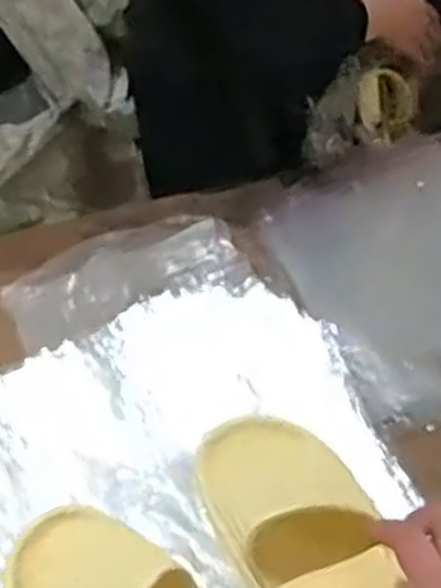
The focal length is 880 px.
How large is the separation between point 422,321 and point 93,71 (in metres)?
1.603

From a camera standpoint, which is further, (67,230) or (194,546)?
(67,230)

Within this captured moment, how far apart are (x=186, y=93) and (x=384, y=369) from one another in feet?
1.699

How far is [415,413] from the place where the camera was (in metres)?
1.063

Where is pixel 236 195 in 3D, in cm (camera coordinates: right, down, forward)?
(2.4, -14.9, 137.5)

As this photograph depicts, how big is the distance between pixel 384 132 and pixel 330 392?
2.957 ft

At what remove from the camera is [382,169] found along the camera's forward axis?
4.402 feet

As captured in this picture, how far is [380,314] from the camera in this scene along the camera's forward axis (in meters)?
1.193

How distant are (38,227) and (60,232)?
0.037 meters

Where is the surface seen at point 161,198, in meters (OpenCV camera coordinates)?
(-0.095, -0.152, 1.439)

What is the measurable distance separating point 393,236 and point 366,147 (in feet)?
0.810

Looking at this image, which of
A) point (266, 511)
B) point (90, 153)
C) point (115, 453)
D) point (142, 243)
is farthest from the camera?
point (90, 153)

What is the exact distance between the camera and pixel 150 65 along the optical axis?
1.334 m

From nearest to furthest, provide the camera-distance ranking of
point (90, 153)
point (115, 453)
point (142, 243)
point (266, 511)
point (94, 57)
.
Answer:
1. point (266, 511)
2. point (115, 453)
3. point (142, 243)
4. point (90, 153)
5. point (94, 57)

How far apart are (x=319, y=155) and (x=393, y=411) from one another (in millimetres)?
511

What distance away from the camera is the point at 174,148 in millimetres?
1401

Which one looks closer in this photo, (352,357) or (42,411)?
(42,411)

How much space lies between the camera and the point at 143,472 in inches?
26.76

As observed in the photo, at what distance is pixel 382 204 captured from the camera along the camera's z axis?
50.01 inches

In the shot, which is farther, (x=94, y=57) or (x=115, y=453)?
(x=94, y=57)

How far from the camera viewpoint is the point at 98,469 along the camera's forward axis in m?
0.678

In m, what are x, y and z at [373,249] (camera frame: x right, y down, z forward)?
(0.211, -0.061, 1.232)

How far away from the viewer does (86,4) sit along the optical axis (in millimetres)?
2398
